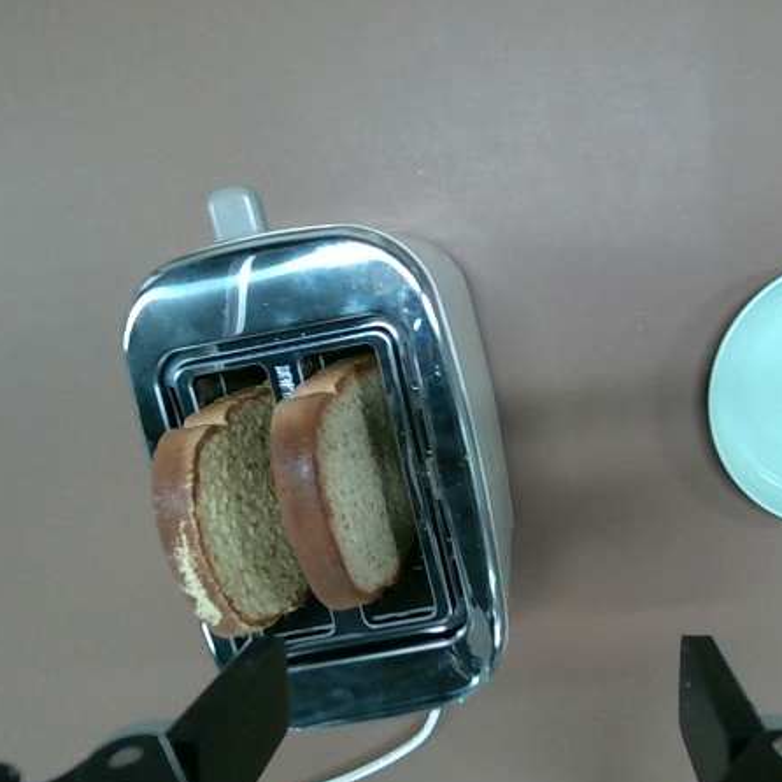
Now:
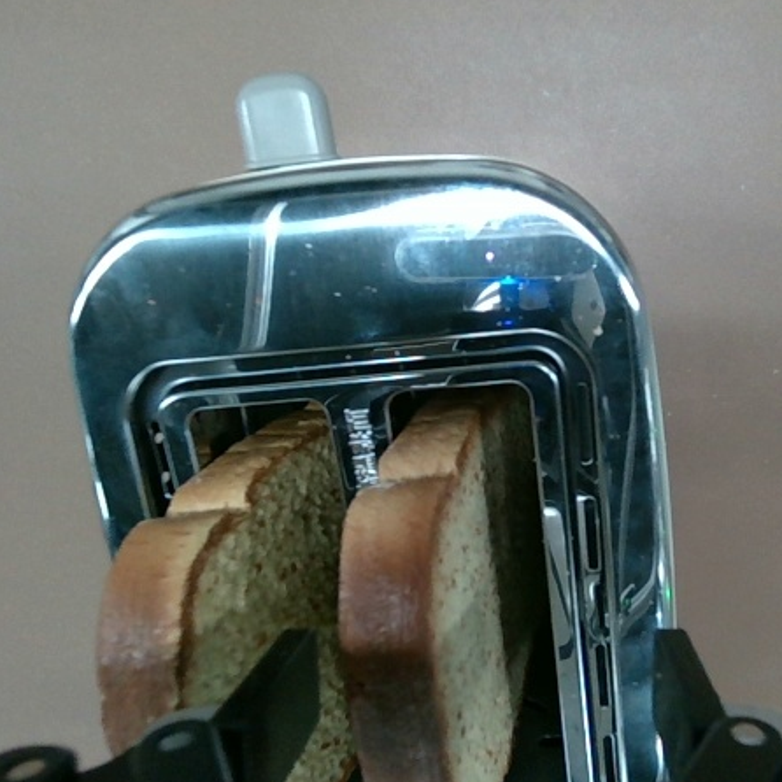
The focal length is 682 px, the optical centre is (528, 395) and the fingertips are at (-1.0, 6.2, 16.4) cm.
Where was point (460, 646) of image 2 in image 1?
[343, 482]
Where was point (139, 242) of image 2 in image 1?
[158, 286]
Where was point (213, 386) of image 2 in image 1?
[204, 361]
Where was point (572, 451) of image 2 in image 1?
[405, 381]
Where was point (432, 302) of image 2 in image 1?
[316, 303]
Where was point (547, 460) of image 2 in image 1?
[390, 385]
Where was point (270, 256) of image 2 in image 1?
[230, 287]
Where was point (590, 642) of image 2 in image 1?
[433, 499]
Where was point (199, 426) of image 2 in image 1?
[197, 389]
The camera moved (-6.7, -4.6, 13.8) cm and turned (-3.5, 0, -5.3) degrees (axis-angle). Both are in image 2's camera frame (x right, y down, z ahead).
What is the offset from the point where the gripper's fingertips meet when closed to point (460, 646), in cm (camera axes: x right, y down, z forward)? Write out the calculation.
Same point in image 1: (343, 482)
Lens distortion: small
Corrected for the turn = (343, 482) rotated by (3.5, 0, 5.3) degrees = (339, 423)
Parallax in y = 423 - 646 = -223 px
Pixels from centre = 423 - 395 = 28 px
Depth = (focal length * move down - pixels from centre * move ahead) / parallax = (682 * (-4.6) - 28 * 13.8) / (-223) = (-3137.2 - 386.4) / (-223) = -3523.6 / (-223) = 15.8 cm
Right of the camera = (x - centre x) * depth / focal length = (460 - 528) * 15.8 / 682 = -1.6 cm
Down from the camera = (y - centre y) * depth / focal length = (646 - 395) * 15.8 / 682 = 5.8 cm
From the fingertips = (right, down, depth) - fingertips = (-1.6, 5.8, 15.8) - (-1.0, 6.2, 16.4) = (-0.6, -0.4, -0.6) cm
If I closed now, would that point be between the fingertips? yes
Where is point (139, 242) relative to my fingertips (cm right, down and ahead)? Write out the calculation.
Same point in image 1: (158, 286)
Lens distortion: small
Corrected for the turn = (158, 286) rotated by (3.5, 0, 5.3) degrees = (167, 208)
Parallax in y = 208 - 242 = -34 px
Pixels from centre = 208 - 395 = -187 px
Depth = (focal length * move down - pixels from centre * move ahead) / parallax = (682 * (-4.6) - (-187) * 13.8) / (-34) = (-3137.2 - (-2580.6)) / (-34) = -556.6 / (-34) = 16.4 cm
Right of the camera = (x - centre x) * depth / focal length = (139 - 528) * 16.4 / 682 = -9.4 cm
Down from the camera = (y - centre y) * depth / focal length = (242 - 395) * 16.4 / 682 = -3.7 cm
From the fingertips = (right, down, depth) - fingertips = (-9.4, -3.7, 16.4) - (-1.0, 6.2, 16.4) = (-8.4, -9.9, 0.0) cm
If I closed now, would that point be between the fingertips? no
